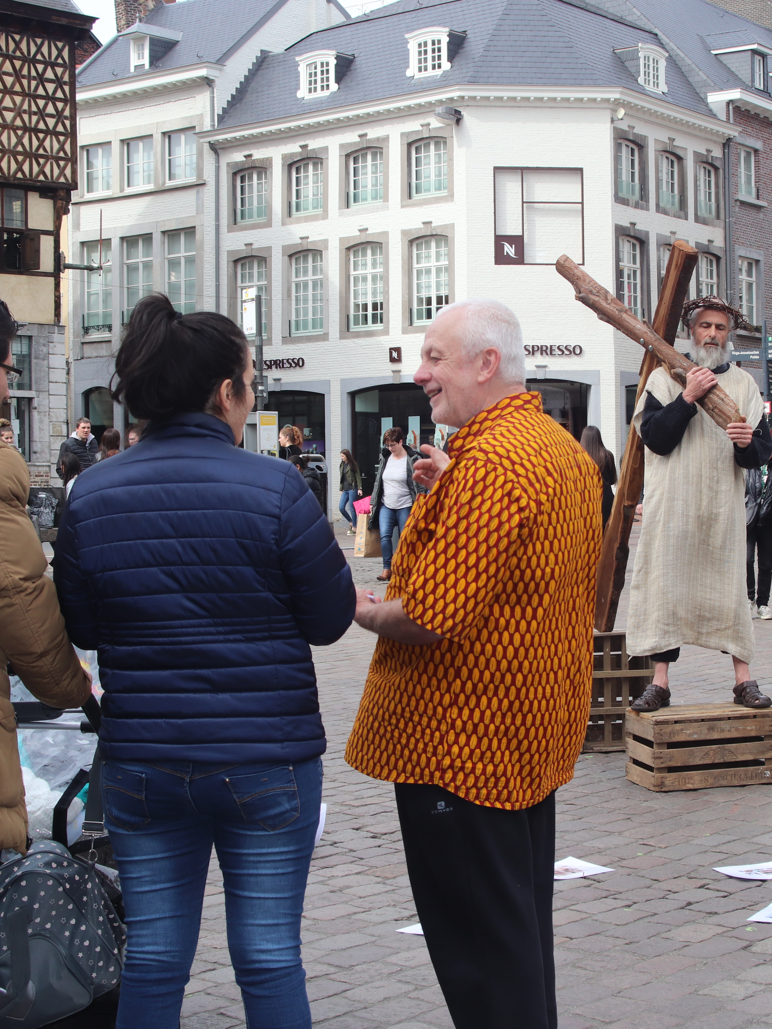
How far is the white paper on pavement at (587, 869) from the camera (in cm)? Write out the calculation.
Opposite edges: (554, 876), (613, 870)
Real span ≈ 21.4 cm
Span in pixels = sqrt((613 - 554)^2 + (876 - 870)^2) = 59 px
Focal length ≈ 1420 px
Distance from the camera = focal length * real span / span in pixels = 1420 * 21.4 / 59 = 515.1 cm
